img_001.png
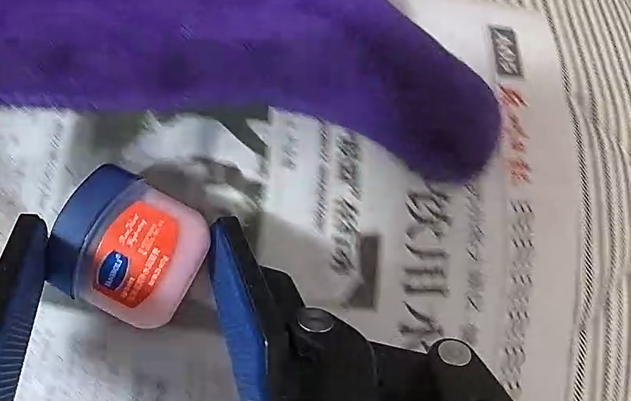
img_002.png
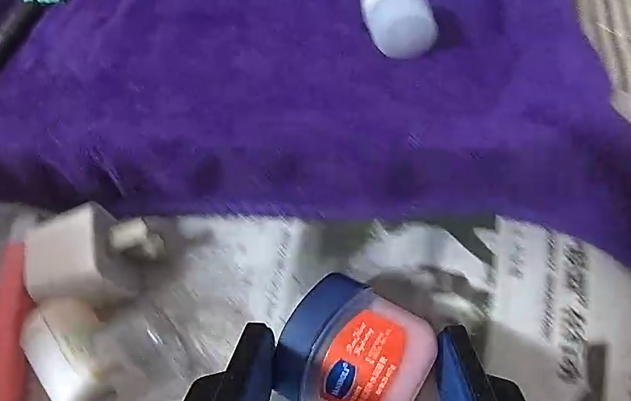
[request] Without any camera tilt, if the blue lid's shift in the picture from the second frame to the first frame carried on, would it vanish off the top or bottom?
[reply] top
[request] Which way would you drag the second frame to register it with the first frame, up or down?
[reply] up
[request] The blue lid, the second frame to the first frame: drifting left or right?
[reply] left
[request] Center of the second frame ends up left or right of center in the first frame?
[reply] left
